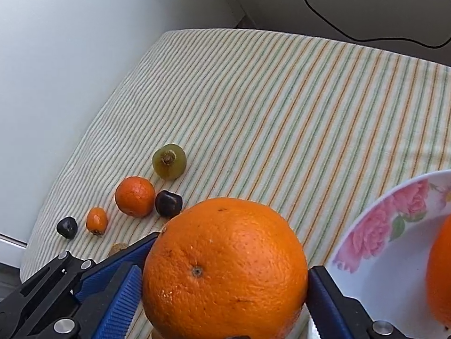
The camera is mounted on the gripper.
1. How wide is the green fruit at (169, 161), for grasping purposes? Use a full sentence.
To fit around the green fruit at (169, 161), the fingers should spread 1.3 inches.
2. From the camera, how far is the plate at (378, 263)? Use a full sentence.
The camera is separated from the plate at (378, 263) by 5.9 inches.
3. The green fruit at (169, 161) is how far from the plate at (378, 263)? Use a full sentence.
The real-world distance between the plate at (378, 263) and the green fruit at (169, 161) is approximately 7.4 inches.
